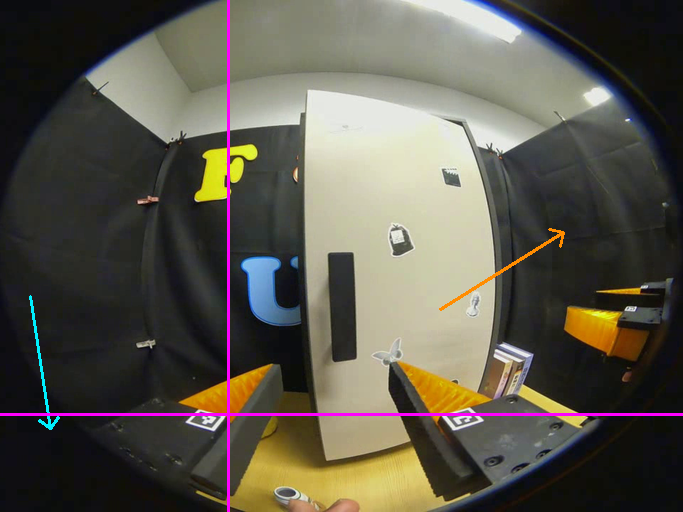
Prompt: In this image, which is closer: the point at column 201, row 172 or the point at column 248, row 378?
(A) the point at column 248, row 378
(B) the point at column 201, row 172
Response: A

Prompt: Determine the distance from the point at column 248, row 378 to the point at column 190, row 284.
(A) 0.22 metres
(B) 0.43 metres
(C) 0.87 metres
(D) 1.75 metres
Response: C

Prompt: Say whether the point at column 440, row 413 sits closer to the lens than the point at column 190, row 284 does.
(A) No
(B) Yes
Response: B

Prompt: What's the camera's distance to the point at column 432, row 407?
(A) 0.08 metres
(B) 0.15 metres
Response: A

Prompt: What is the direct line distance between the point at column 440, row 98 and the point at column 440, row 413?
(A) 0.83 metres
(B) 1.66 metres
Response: B

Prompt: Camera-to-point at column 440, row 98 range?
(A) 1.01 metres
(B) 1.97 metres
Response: A

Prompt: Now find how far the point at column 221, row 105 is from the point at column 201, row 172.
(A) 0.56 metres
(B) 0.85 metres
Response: A

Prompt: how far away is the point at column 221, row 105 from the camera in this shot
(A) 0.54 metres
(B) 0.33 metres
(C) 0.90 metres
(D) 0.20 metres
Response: C

